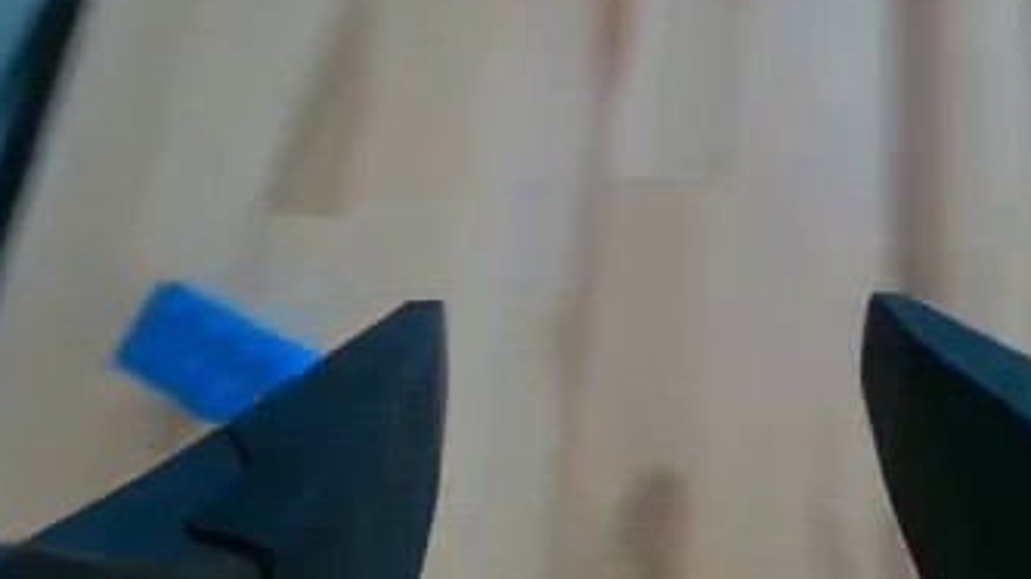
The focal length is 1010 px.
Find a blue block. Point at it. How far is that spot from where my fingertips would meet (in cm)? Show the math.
Where the fingertips would meet: at (668, 337), depth ≈ 10.9 cm
Blue block: at (215, 348), depth ≈ 31.8 cm
Ahead = object depth - fingertip depth = 31.8 - 10.9 = 20.9 cm
Right of the fingertips ≈ -12.4 cm
Down from the fingertips ≈ 3.9 cm
Distance = sqrt(ahead^2 + right^2 + down^2) = sqrt(20.9^2 + (-12.4)^2 + 3.9^2) = 24.6 cm
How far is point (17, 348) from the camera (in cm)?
35.8
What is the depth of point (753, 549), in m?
0.287
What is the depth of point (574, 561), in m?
0.295
